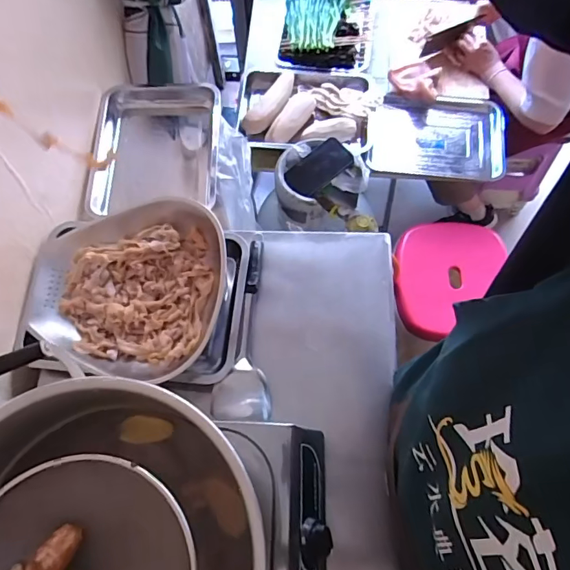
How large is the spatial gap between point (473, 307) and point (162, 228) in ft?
1.830

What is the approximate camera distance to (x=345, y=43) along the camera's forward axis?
1.265 metres

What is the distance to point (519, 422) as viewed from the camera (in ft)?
0.904

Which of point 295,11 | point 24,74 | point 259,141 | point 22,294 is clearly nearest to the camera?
point 22,294

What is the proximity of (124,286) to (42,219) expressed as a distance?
204 millimetres

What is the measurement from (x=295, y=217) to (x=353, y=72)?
1.618ft

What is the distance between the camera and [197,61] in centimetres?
184.6

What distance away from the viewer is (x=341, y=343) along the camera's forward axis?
806mm

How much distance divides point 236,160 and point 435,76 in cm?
66.8

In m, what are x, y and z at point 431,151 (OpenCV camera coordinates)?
(0.384, -0.346, 1.204)

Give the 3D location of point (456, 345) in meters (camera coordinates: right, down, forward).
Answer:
(0.137, 0.048, 0.356)

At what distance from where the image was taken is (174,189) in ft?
5.834

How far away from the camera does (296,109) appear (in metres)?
1.173

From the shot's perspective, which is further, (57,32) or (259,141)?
(259,141)

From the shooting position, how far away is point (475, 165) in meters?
1.204

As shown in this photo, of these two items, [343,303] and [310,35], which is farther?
[310,35]

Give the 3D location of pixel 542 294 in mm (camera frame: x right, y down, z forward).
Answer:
(157, 6, 273)

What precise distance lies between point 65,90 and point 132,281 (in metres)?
0.516

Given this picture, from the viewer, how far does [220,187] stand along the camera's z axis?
1012 millimetres

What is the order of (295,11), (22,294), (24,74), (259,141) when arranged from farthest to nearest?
1. (295,11)
2. (259,141)
3. (24,74)
4. (22,294)

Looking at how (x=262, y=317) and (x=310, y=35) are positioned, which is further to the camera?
(x=310, y=35)

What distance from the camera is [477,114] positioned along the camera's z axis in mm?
1250

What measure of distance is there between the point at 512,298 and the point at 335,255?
20.98 inches
